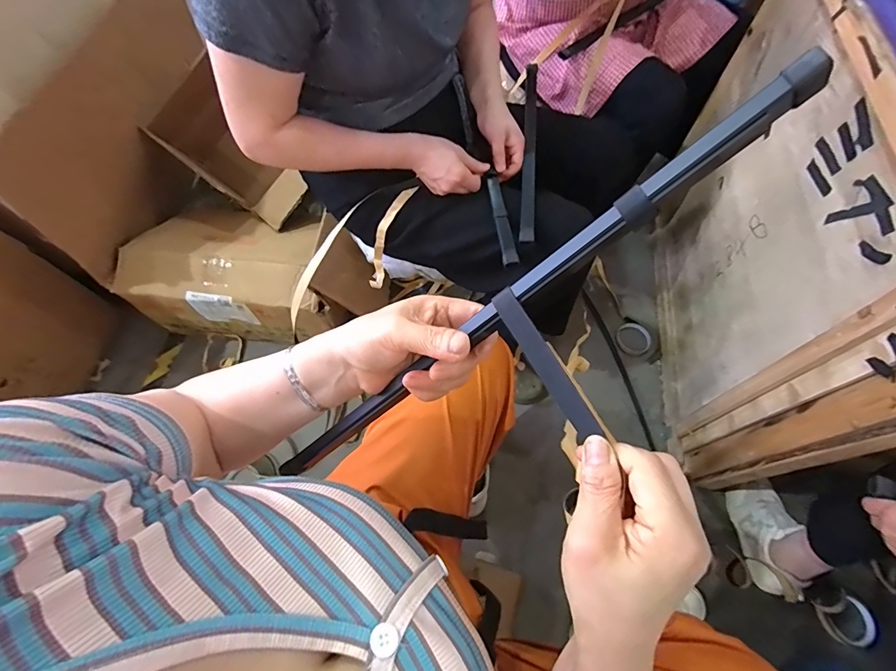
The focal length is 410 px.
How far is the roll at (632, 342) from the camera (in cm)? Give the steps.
Opposite edges: (615, 340), (653, 340)
Real size ≈ 9.5 cm
Apparent size = 653 − 615 = 38 px
Depth = focal length × real size ÷ apparent size = 410 × 9.5 ÷ 38 = 102.5 cm
